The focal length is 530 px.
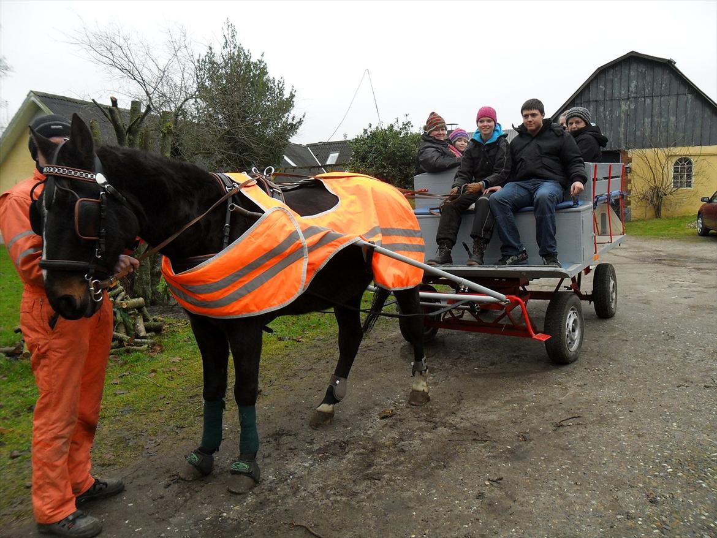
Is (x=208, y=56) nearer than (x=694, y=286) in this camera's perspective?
No

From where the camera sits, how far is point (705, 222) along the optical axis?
15086mm

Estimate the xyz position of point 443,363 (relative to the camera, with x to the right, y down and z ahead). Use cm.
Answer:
(84, 93, 525)

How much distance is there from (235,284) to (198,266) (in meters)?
0.20

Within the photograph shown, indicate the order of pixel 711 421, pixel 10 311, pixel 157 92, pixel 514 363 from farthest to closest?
pixel 157 92, pixel 10 311, pixel 514 363, pixel 711 421

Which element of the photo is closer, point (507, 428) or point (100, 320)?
point (100, 320)

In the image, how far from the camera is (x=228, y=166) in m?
12.7

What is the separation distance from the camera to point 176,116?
29.2 feet

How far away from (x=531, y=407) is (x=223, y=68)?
12.5 metres

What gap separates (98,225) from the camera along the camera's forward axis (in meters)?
2.31

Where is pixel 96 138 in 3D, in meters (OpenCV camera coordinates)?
(-3.04, -1.52, 6.14)

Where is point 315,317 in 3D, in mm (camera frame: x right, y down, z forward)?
(-607, 676, 7449)

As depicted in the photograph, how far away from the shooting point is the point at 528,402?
411 cm

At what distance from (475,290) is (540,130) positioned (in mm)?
1929

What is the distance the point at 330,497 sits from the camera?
2.92m

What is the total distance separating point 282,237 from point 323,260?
0.30 meters

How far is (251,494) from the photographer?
9.76ft

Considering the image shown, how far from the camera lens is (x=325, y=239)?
3.08 m

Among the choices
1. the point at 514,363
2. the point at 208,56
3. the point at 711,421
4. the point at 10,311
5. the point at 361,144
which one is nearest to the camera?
the point at 711,421

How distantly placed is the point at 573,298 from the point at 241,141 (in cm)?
927

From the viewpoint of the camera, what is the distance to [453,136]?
22.4ft

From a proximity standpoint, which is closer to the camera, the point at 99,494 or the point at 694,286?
the point at 99,494

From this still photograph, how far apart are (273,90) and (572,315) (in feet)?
47.9
